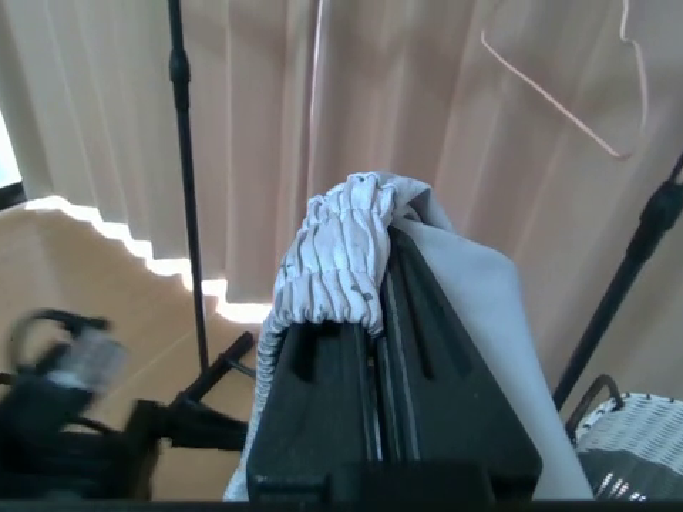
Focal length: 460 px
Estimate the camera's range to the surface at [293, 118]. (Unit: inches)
about 40.4 in
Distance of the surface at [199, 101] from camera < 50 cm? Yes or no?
no
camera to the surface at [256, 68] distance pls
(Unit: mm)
about 1000 mm
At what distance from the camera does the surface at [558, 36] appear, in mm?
about 728 mm
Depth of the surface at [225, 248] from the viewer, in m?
about 1.357 m
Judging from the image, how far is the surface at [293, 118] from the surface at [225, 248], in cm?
about 49.4 cm
